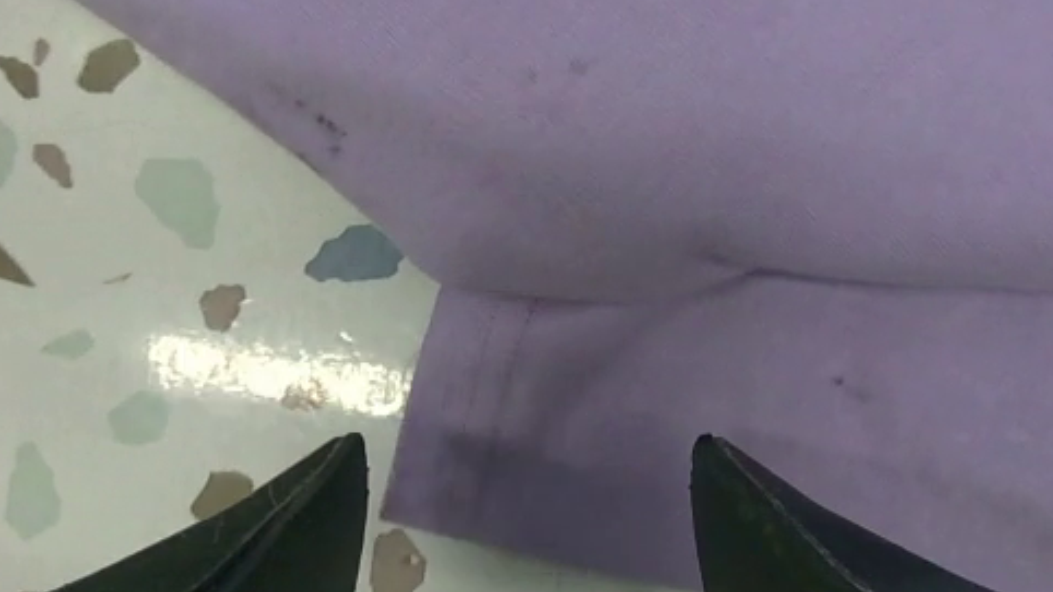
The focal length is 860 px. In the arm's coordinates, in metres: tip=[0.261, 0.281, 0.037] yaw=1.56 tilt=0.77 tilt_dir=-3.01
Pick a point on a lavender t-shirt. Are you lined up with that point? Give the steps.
Lavender t-shirt: at (735, 256)
Going straight down, the gripper lands at: (543, 436)
Offset right in the image ≈ 0.035 m
Offset up in the image ≈ 0.034 m
Image right, in the arm's axes = (cos(yaw), sin(yaw)) = (cos(1.56), sin(1.56)) = (0.011, 1.000)
Image up, in the arm's axes = (-sin(yaw), cos(yaw)) = (-1.000, 0.011)
Move = offset right * image right + offset up * image up = 0.035 * (0.011, 1.000) + 0.034 * (-1.000, 0.011) = (-0.034, 0.035) m
Goal = tip + move = (0.261, 0.281) + (-0.034, 0.035) = (0.227, 0.316) m
Distance to move = sqrt((-0.034)^2 + 0.035^2) = 0.049 m
Lined up (within 0.02 m)? 0.049 >= 0.02, so no
